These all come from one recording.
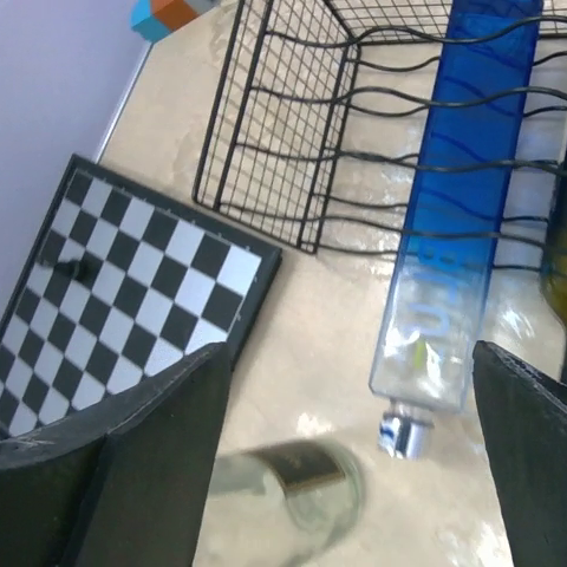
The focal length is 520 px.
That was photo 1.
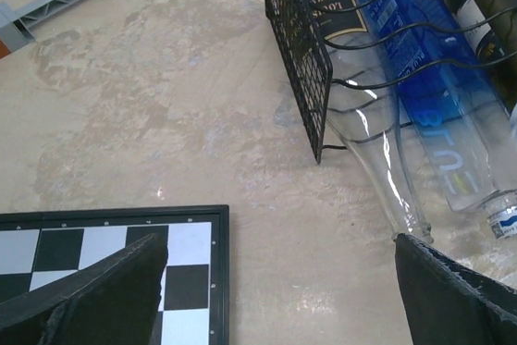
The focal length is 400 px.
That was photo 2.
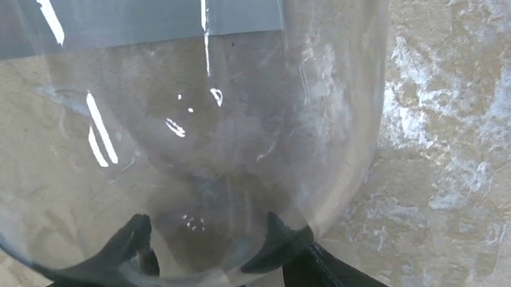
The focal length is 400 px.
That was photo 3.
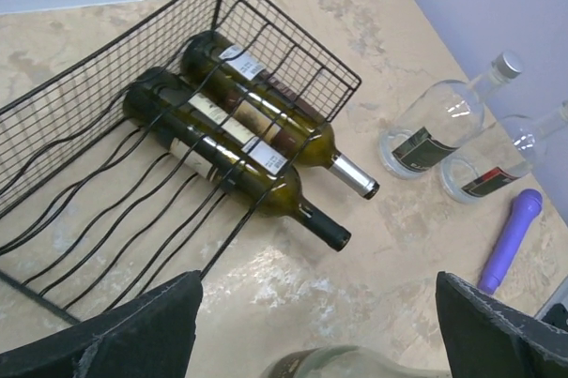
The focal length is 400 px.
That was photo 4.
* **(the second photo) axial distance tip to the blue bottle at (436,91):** 20.8 cm.
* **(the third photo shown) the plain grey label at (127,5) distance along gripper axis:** 4.4 cm.
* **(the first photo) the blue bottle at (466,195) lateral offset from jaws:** 7.3 cm to the right.
